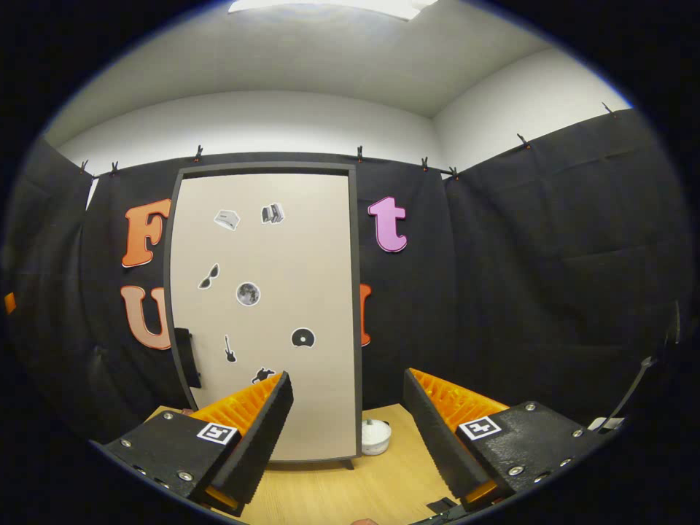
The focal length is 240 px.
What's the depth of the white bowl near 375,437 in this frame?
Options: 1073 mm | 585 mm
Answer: 585 mm
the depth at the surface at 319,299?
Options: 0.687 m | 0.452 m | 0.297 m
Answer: 0.452 m
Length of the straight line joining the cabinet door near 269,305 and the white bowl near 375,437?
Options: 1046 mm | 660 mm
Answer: 660 mm
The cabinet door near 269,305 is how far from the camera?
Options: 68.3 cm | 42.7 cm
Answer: 42.7 cm
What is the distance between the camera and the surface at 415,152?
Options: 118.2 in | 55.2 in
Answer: 55.2 in
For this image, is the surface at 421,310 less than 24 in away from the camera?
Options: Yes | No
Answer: No
